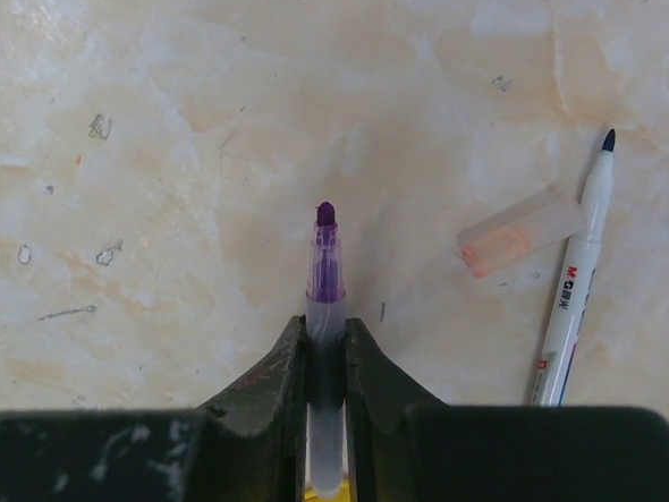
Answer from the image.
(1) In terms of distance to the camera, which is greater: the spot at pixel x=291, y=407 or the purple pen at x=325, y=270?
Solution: purple pen at x=325, y=270
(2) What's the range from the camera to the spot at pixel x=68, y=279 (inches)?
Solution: 5.6
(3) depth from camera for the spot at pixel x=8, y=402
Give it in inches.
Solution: 5.9
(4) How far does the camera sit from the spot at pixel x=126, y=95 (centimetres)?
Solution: 13.0
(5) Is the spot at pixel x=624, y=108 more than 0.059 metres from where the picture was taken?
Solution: Yes
